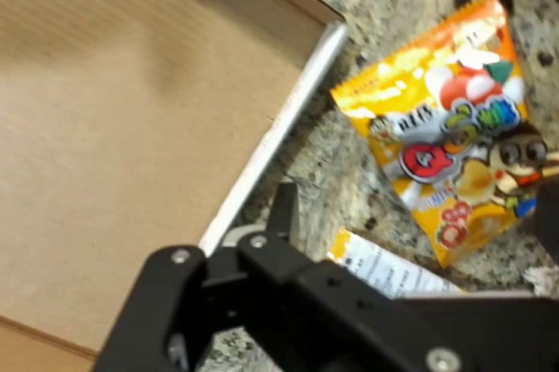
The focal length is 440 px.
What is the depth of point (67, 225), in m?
0.320
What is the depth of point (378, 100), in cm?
21.1
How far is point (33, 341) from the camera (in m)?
0.328
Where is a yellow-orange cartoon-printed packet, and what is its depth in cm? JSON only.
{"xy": [435, 104], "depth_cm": 20.8}
